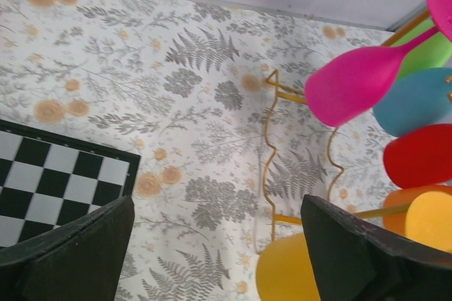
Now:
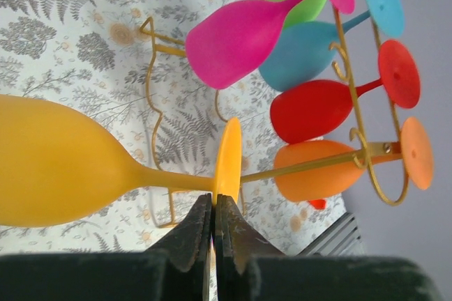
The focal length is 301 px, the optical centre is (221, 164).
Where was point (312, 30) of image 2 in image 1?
[435, 75]
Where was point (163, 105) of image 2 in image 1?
[278, 144]
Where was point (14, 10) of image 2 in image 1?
[177, 63]
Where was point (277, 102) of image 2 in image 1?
[392, 146]
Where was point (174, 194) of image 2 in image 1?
[277, 226]
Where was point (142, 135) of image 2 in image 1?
[256, 167]
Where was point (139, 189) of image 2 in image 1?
[246, 214]
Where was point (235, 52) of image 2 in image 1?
[349, 91]
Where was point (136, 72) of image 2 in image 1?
[258, 114]
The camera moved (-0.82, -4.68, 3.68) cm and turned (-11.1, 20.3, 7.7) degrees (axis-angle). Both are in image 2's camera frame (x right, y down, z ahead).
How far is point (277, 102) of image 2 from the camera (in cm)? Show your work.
In image 1: (392, 146)
Lens distortion: small
Without the rotation = (392, 146) rotated by (11.1, -20.3, -7.7) degrees = (267, 77)
Parallax in y = 77 - 102 = -25 px
Pixels from centre = 77 - 164 = -87 px
Depth = (focal length × move down - pixels from centre × move ahead) / parallax = (301 × (-4.68) - (-87) × 3.68) / (-25) = (-1408.68 - (-320.16)) / (-25) = -1088.52 / (-25) = 43.5 cm
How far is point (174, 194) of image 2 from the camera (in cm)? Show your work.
In image 1: (277, 226)
Lens distortion: small
Without the rotation = (277, 226) rotated by (11.1, -20.3, -7.7) degrees = (173, 166)
Parallax in y = 166 - 194 = -28 px
Pixels from centre = 166 - 164 = 2 px
Depth = (focal length × move down - pixels from centre × move ahead) / parallax = (301 × (-4.68) - 2 × 3.68) / (-28) = (-1408.68 - 7.36) / (-28) = -1416.04 / (-28) = 50.6 cm
